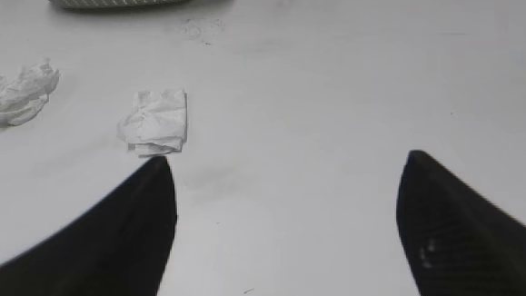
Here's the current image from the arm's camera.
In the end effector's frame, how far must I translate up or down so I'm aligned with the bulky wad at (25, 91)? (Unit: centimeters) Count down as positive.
8.9
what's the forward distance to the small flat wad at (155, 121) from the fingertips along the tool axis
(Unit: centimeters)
24.4
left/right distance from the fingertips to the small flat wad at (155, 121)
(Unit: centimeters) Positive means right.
-11.0
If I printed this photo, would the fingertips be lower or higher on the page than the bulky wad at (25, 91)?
Lower
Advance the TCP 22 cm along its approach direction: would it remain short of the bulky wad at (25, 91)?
Yes
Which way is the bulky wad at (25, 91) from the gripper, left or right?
left
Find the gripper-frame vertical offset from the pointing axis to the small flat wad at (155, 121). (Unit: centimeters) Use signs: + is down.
10.4
